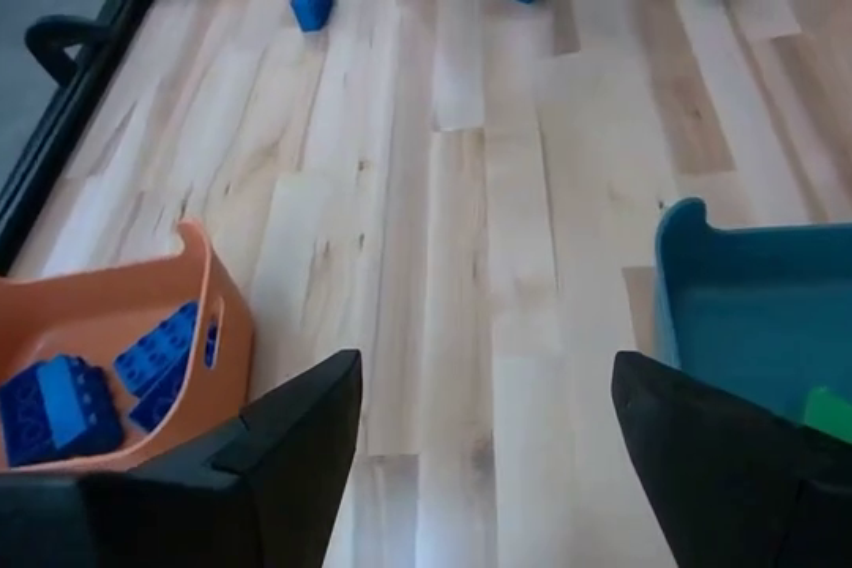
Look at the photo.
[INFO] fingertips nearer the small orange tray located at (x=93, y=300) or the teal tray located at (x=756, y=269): The teal tray.
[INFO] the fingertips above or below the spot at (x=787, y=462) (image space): Above.
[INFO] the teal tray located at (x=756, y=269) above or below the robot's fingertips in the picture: Above.
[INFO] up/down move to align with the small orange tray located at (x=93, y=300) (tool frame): 7.6 cm down.
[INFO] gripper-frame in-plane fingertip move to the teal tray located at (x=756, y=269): 17.3 cm right, 3.6 cm down.
